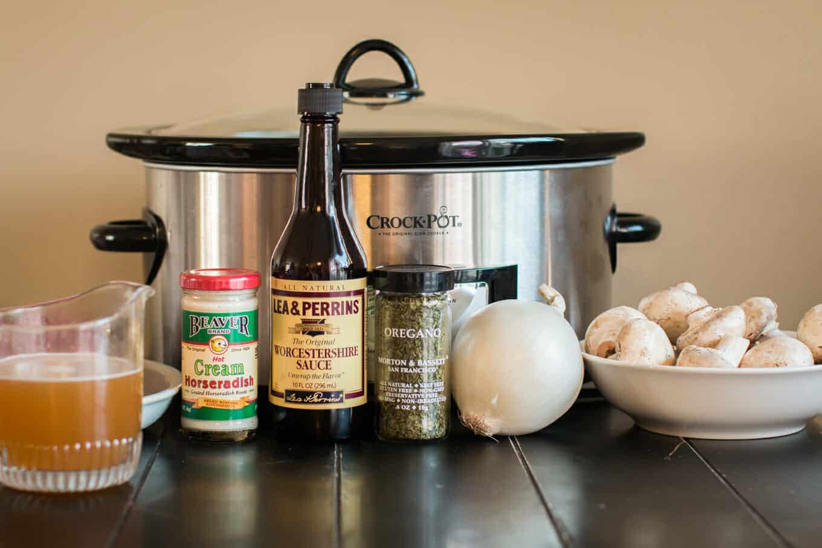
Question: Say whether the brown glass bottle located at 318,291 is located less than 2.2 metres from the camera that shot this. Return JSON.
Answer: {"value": true}

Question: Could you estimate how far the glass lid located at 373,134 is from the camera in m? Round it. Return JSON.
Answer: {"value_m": 1.00}

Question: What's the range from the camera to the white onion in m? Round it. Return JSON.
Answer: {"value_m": 0.93}

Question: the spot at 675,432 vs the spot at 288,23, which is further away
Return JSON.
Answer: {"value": "spot at 288,23"}

